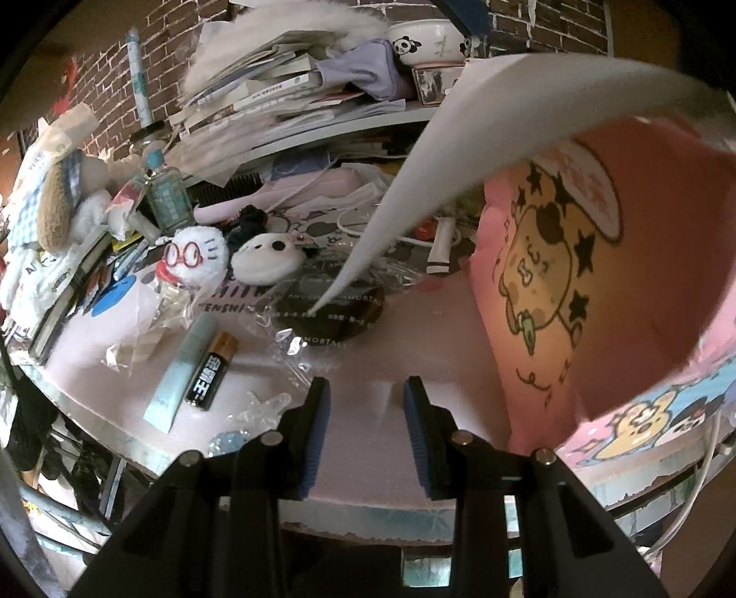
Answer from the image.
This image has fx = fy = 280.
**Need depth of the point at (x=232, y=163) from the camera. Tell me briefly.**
I'd say 27.7 cm.

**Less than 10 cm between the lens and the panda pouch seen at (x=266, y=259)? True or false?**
false

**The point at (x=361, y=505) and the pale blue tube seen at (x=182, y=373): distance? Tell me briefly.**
approx 12.2 cm

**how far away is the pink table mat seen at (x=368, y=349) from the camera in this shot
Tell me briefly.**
I'd estimate 14.9 cm.

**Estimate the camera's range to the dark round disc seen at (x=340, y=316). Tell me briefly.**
It's 14.5 cm away.

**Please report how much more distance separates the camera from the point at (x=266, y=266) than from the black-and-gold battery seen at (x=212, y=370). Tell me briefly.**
My estimate is 4.3 cm.

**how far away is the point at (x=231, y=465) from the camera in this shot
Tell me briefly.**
Close to 6.7 cm.

